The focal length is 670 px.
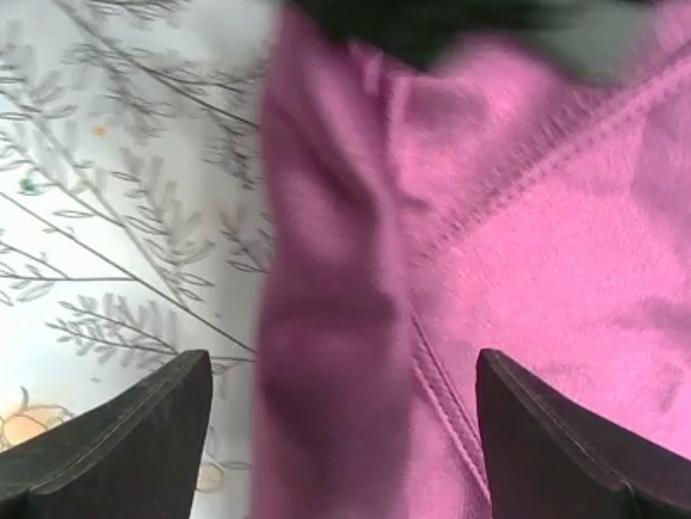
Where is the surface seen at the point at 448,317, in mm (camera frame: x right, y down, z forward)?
(29, 16, 188)

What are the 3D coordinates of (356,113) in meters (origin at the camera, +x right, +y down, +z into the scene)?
(0.002, -0.030, 0.137)

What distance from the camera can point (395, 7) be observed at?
63mm

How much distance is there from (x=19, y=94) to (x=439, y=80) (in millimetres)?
99

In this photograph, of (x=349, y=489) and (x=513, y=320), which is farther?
(x=513, y=320)

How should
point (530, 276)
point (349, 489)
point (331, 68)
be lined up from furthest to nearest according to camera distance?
1. point (530, 276)
2. point (349, 489)
3. point (331, 68)

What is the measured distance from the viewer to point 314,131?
13.6 centimetres

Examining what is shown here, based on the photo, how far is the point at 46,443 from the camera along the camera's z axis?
9.1cm

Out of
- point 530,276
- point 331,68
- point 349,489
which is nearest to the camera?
point 331,68

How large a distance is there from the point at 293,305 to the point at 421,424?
0.067 m

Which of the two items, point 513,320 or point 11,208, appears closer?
point 11,208

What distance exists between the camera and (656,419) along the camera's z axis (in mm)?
209

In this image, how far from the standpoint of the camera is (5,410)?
6.77 inches

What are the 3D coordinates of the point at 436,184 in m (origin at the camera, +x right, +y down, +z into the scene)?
(0.024, -0.019, 0.175)

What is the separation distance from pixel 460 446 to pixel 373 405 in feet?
0.191

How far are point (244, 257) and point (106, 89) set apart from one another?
52mm

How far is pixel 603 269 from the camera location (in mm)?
193

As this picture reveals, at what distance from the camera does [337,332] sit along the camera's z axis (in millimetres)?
149

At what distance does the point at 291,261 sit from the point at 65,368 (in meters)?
0.071

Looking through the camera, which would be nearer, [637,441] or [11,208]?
[637,441]

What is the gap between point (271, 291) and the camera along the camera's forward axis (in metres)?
0.154

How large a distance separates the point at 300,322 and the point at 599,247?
0.094 metres

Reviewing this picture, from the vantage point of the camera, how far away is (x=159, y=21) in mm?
156
